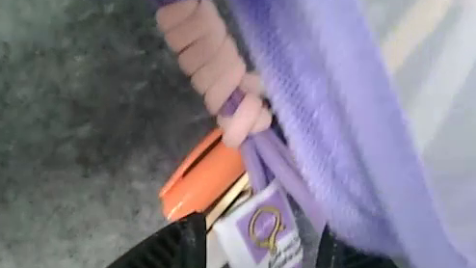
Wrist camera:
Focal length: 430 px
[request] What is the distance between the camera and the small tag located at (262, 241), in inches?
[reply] 5.1 in
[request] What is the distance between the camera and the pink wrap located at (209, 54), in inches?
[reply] 5.0 in
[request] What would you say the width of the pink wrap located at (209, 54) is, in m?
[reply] 0.016 m
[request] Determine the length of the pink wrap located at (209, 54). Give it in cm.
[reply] 4.3 cm
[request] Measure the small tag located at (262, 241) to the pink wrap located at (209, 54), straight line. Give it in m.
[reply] 0.058 m
